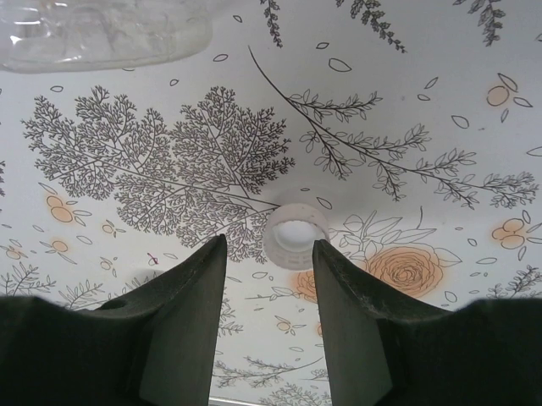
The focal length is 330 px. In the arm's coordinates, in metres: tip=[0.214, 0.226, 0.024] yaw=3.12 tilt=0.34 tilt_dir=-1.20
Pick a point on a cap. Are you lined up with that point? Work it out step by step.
Cap: pixel (295, 233)
Where the gripper would land: (271, 234)
Offset right in the picture ≈ 0.011 m
Offset up in the picture ≈ 0.002 m
Picture right, in the arm's axes = (cos(yaw), sin(yaw)) = (cos(3.12), sin(3.12)) = (-1.000, 0.022)
Picture up, in the arm's axes = (-sin(yaw), cos(yaw)) = (-0.022, -1.000)
Move = offset right × picture right + offset up × picture up = 0.011 × (-1.000, 0.022) + 0.002 × (-0.022, -1.000) = (-0.011, -0.002) m
Goal = tip + move = (0.214, 0.226) + (-0.011, -0.002) = (0.203, 0.224) m
Length of the move = √((-0.011)² + (-0.002)²) = 0.011 m
Lined up (within 0.02 m)? 0.011 < 0.02, so yes
